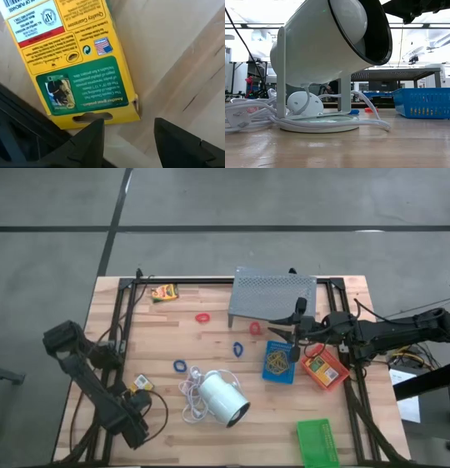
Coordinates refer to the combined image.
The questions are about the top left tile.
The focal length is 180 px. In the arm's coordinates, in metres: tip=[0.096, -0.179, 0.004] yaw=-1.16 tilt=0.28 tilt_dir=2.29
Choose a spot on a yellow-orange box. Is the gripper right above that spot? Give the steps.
Yellow-orange box: pixel (74, 59)
Going straight down, the gripper lands at: (134, 113)
Error right in the image ≈ -0.040 m
Error up in the image ≈ 0.037 m
Image right, in the arm's axes = (cos(yaw), sin(yaw)) = (cos(-1.16), sin(-1.16)) = (0.399, -0.917)
Image up, in the arm's axes = (-sin(yaw), cos(yaw)) = (0.917, 0.399)
Move = error right × image right + error up × image up = -0.040 × (0.399, -0.917) + 0.037 × (0.917, 0.399) = (0.018, 0.051) m
New position = tip + move = (0.096, -0.179) + (0.018, 0.051) = (0.114, -0.128) m
Distance to move = √(0.018² + 0.051²) = 0.054 m
Lined up (within 0.02 m)? 0.054 ≥ 0.02, so no
